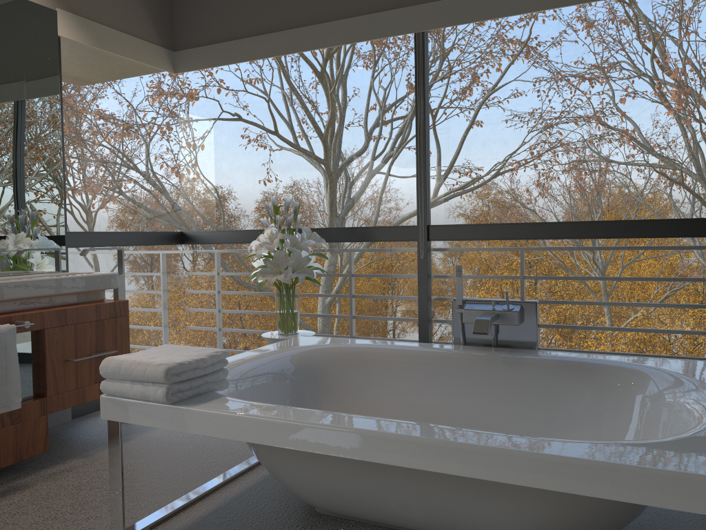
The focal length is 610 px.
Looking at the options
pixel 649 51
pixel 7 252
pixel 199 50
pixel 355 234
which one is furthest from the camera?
pixel 649 51

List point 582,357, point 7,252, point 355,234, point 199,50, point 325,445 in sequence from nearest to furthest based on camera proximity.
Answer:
point 325,445 → point 582,357 → point 7,252 → point 355,234 → point 199,50

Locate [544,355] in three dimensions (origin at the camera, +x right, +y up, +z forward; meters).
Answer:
(0.82, -0.41, 2.61)

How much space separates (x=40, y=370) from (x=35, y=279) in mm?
424

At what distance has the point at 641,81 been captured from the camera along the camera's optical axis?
15.6ft

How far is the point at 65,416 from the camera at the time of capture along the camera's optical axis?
348cm

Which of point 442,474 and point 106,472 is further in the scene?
point 106,472

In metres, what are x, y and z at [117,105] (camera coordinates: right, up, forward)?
(-2.38, 1.55, 6.19)

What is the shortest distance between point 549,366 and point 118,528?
174 centimetres

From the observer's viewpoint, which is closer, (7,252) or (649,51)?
(7,252)

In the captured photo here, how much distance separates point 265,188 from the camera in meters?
6.24

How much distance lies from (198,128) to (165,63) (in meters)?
2.81

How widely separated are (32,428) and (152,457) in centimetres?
54

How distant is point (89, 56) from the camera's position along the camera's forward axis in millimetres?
9038

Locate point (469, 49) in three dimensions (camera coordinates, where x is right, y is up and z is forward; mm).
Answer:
(1037, 1858, 5426)

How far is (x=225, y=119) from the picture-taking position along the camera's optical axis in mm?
14615

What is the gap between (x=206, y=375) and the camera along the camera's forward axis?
2083 mm

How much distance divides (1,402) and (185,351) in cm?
98

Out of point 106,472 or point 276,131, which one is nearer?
point 106,472

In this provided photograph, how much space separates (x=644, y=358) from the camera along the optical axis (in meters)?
2.50

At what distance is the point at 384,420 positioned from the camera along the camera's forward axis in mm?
1725

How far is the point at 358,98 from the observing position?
5887 millimetres

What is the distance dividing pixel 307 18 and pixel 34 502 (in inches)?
118
